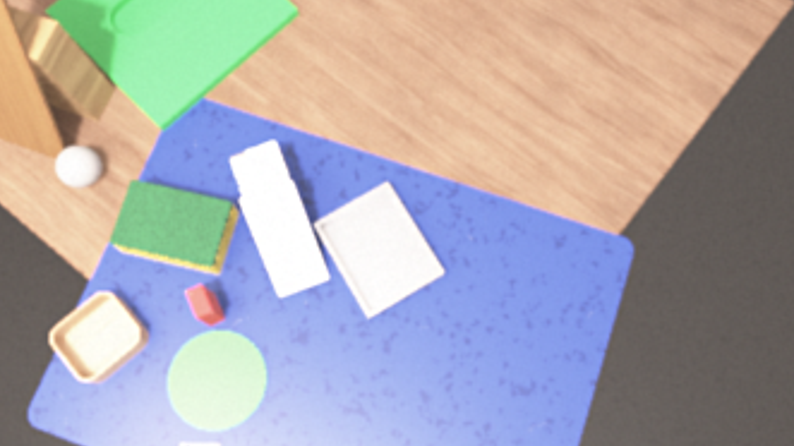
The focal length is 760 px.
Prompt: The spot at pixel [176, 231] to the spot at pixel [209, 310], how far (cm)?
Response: 9.2 centimetres

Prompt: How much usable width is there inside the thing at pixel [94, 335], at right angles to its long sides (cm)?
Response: 6.0 centimetres

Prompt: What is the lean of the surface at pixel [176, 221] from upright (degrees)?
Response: 90°

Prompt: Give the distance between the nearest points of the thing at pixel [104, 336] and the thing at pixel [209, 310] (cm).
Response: 5.8 centimetres

